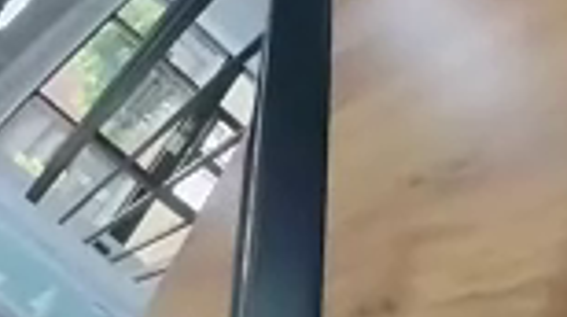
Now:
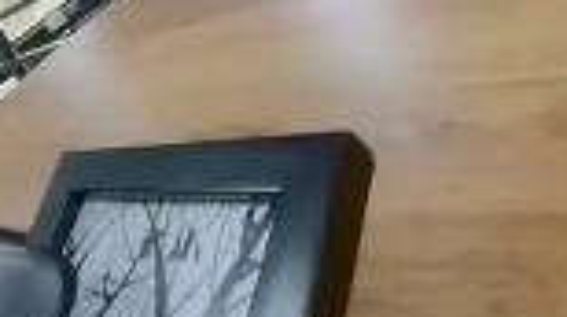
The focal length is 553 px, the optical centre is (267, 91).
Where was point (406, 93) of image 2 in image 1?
[557, 101]
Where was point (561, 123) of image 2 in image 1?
out of view
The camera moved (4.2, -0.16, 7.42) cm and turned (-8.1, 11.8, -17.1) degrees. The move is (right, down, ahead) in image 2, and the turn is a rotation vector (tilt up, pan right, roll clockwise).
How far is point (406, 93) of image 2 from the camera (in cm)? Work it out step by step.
In image 1: (557, 101)
Lens distortion: too large to triangulate
Depth: about 23.3 cm
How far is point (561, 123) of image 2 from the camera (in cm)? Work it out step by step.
In image 1: out of view, so can't triangulate
Depth: about 17.5 cm
